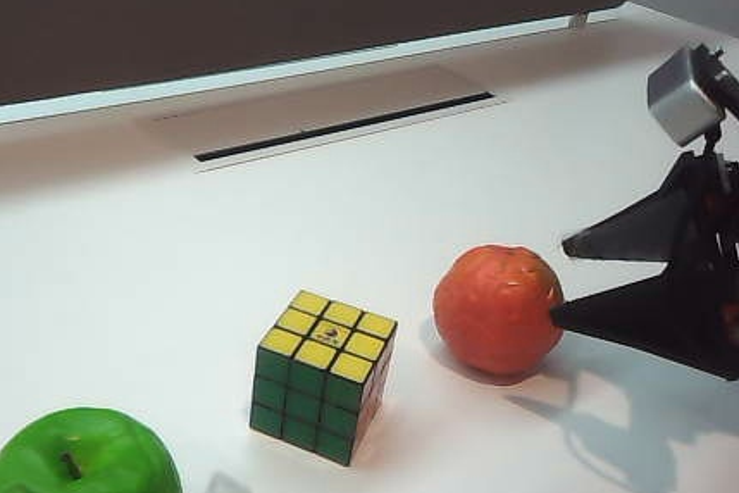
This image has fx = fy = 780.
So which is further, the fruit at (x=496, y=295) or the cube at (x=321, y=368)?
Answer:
The fruit
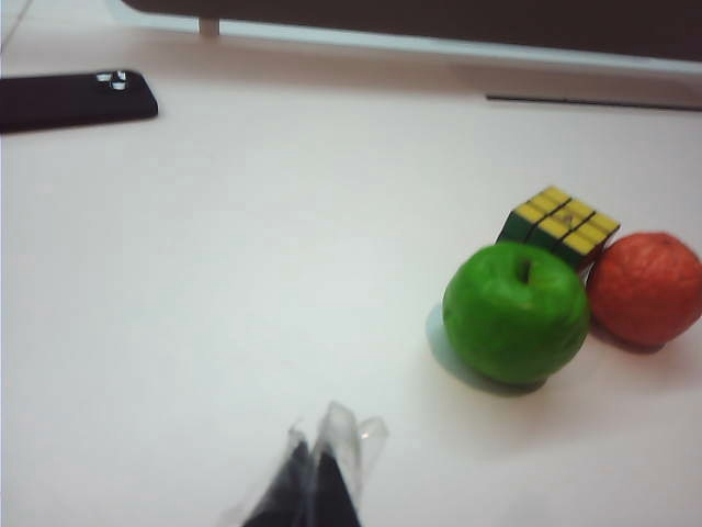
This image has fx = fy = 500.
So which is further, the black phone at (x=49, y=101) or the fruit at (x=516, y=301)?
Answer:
The black phone
